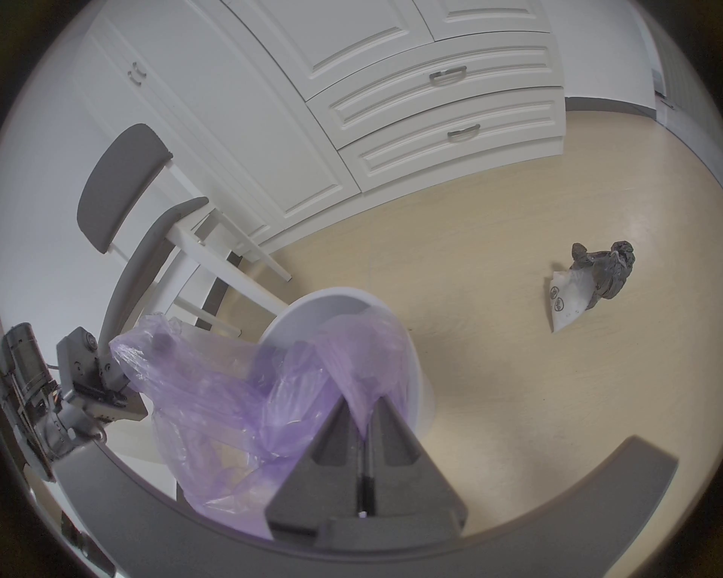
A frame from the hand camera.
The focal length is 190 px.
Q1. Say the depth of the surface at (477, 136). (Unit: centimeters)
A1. 46.1 cm

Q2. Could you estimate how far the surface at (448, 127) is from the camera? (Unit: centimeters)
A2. 45.9 cm

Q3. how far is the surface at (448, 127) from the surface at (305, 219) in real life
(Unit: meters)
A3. 0.647 m

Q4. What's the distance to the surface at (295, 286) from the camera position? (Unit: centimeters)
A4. 71.4 cm

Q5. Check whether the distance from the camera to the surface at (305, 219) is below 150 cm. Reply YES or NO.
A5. YES

